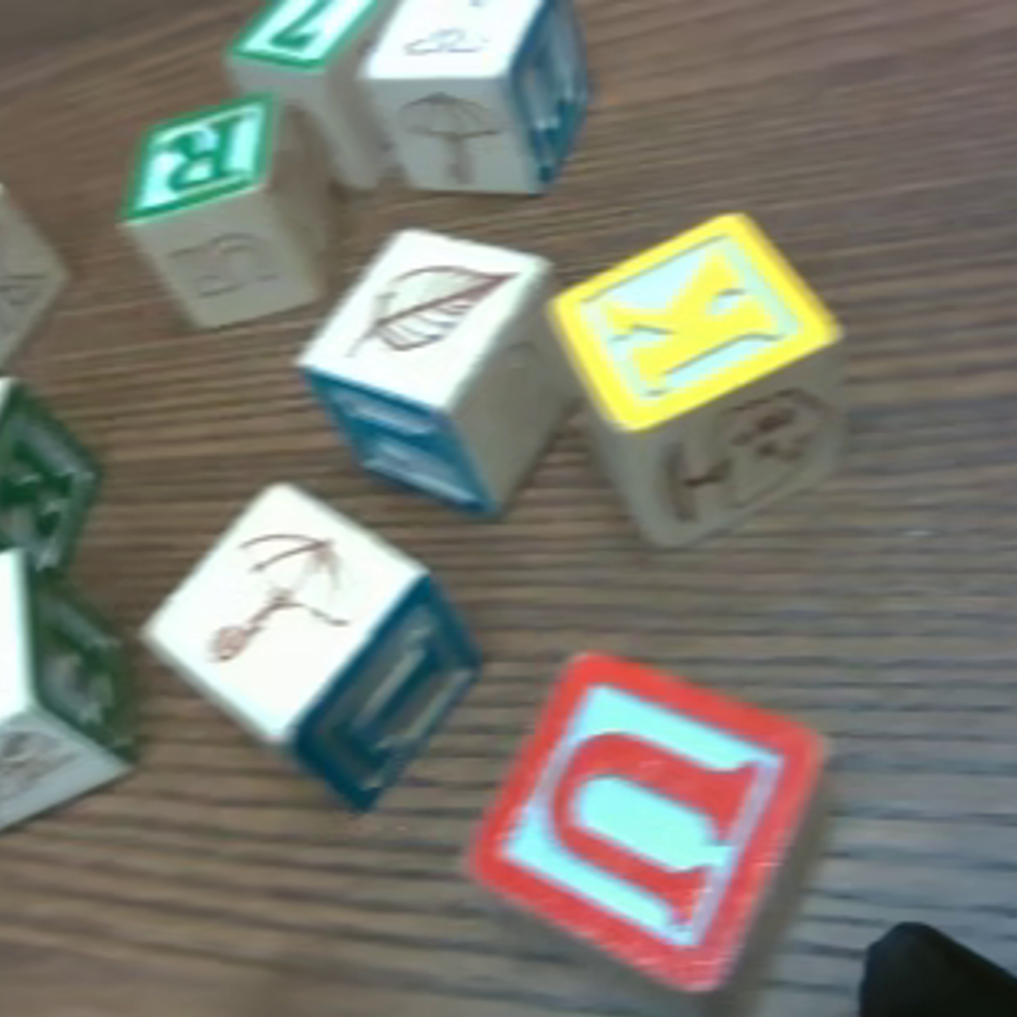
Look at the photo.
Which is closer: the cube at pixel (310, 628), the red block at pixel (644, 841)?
The nearer one is the red block.
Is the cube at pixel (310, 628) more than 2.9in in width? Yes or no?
No.
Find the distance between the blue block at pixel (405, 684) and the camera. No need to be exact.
15cm, roughly.
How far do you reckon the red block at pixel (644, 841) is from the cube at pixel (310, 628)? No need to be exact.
My estimate is 5cm.
